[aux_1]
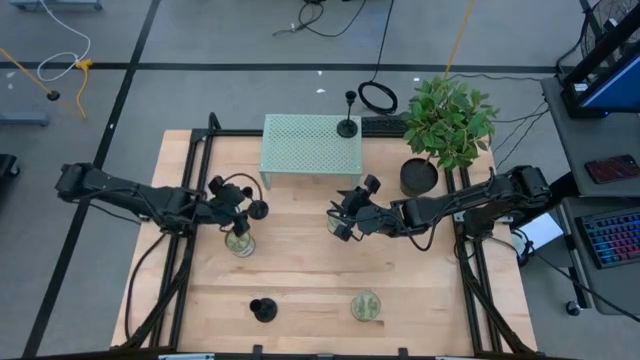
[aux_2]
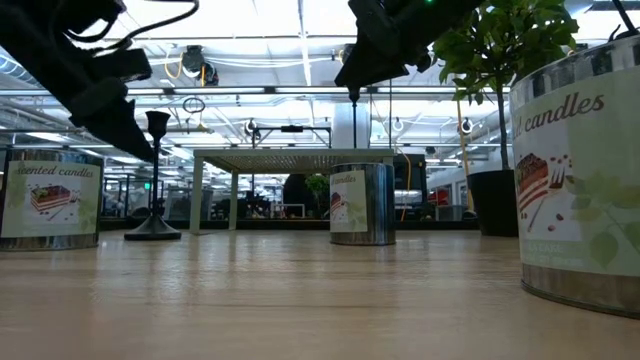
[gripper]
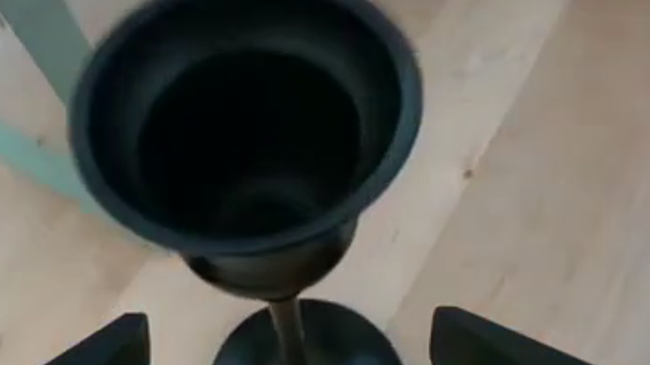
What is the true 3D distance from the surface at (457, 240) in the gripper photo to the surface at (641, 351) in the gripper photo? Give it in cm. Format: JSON {"estimate_cm": 6.9}
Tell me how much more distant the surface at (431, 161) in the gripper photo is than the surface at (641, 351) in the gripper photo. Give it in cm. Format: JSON {"estimate_cm": 4.0}
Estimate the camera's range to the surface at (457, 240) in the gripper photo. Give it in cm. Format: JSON {"estimate_cm": 23.3}
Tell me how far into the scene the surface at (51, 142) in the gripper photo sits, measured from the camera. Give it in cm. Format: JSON {"estimate_cm": 26.1}
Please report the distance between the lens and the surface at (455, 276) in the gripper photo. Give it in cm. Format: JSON {"estimate_cm": 22.5}
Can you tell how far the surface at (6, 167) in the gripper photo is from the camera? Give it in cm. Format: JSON {"estimate_cm": 25.4}
